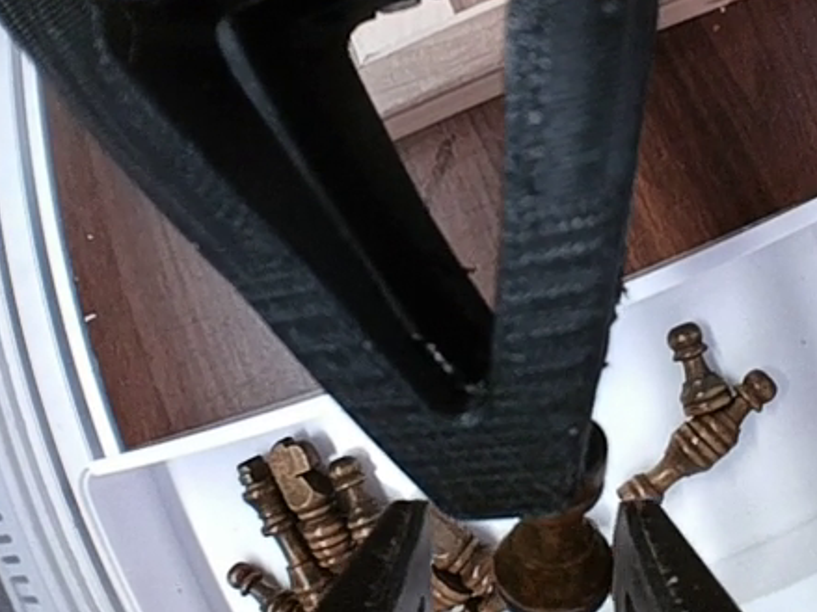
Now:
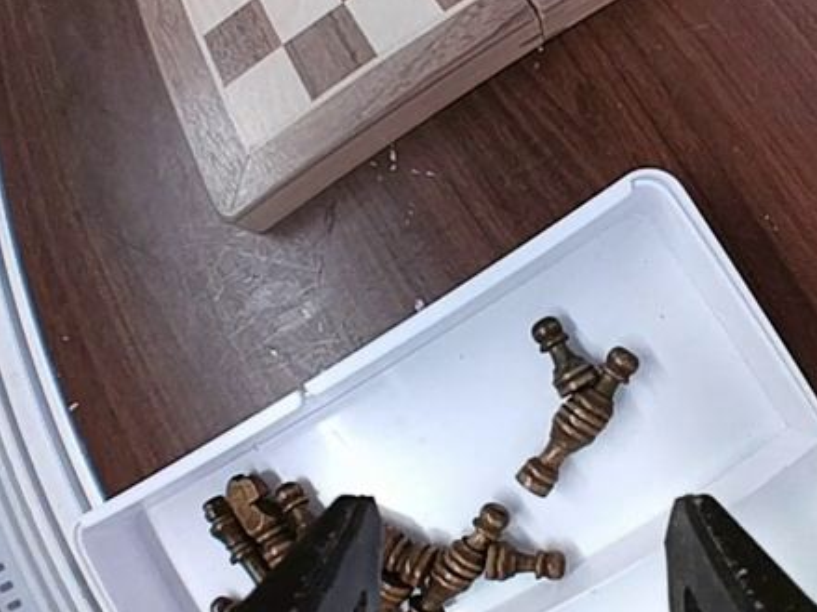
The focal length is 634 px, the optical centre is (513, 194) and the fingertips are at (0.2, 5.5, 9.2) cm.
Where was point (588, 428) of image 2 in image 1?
[709, 453]
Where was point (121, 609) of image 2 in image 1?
[122, 557]
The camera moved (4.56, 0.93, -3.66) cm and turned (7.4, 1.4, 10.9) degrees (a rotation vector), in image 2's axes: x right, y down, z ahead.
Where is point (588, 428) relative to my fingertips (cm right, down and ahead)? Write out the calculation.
Same point in image 1: (709, 453)
Lens distortion: too large to triangulate
Estimated depth ≈ 19.7 cm
Right of the camera ≈ 2.5 cm
Down from the camera ≈ 7.7 cm
Offset = (right, down, depth) − fingertips = (2.5, 7.7, 19.7) − (0.2, 5.5, 9.2) = (2.3, 2.2, 10.5) cm
Between the fingers? no
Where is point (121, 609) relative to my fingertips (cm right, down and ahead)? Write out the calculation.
Same point in image 1: (122, 557)
Lens distortion: too large to triangulate
Estimated depth ≈ 17.9 cm
Right of the camera ≈ -15.5 cm
Down from the camera ≈ 16.4 cm
Offset = (right, down, depth) − fingertips = (-15.5, 16.4, 17.9) − (0.2, 5.5, 9.2) = (-15.7, 10.9, 8.7) cm
Between the fingers? no
